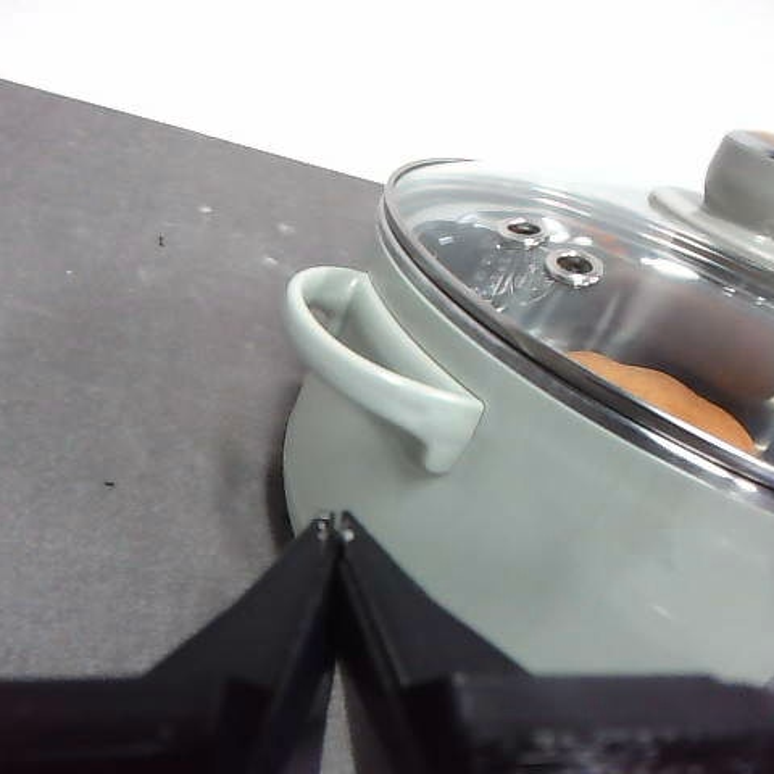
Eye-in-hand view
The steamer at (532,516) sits 8.0 cm from the gripper's fingertips.
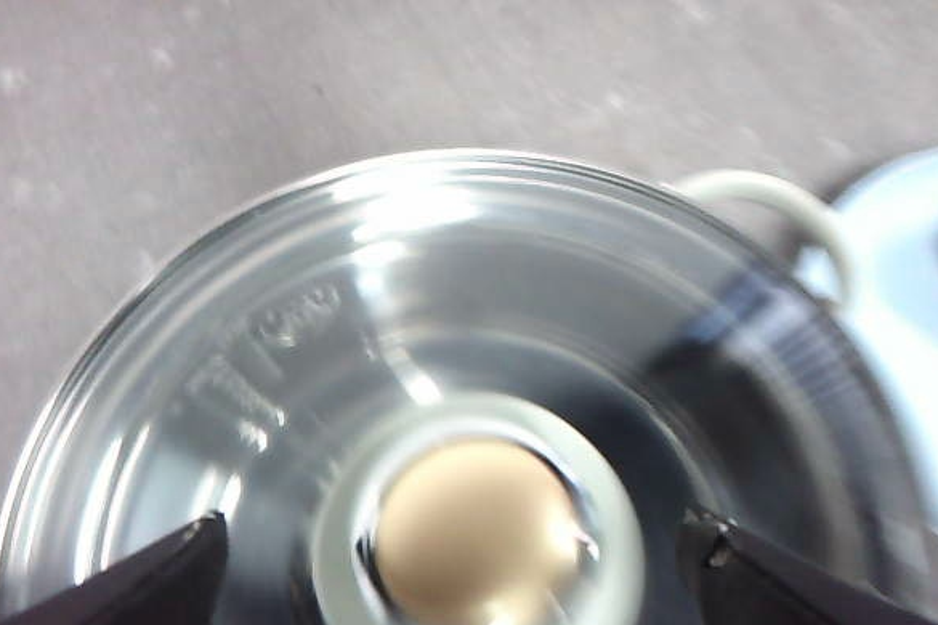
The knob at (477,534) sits 1.4 cm from the gripper's fingertips.
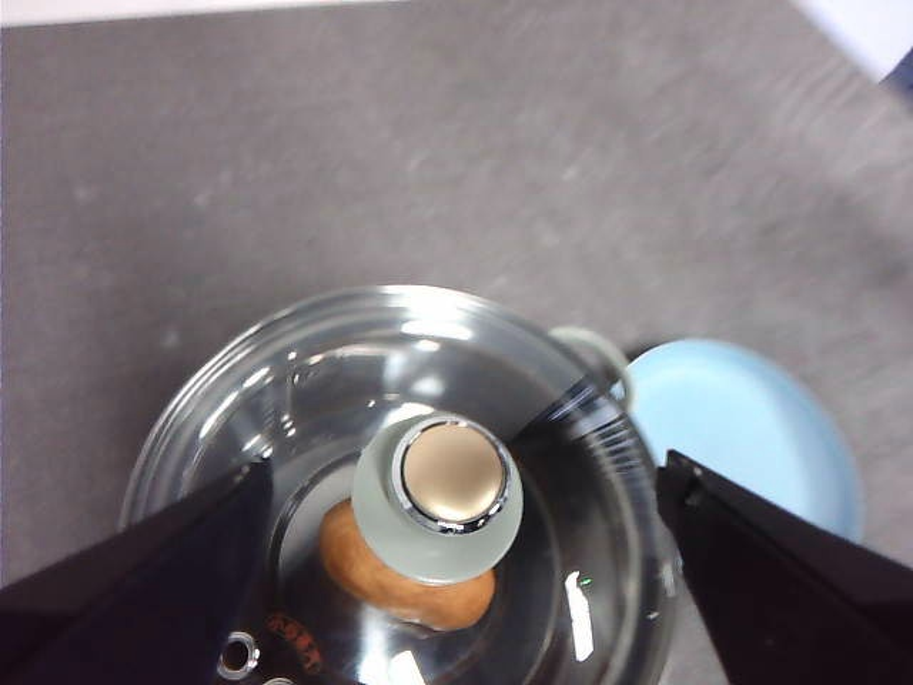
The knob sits 11.7 cm from the gripper's fingertips.
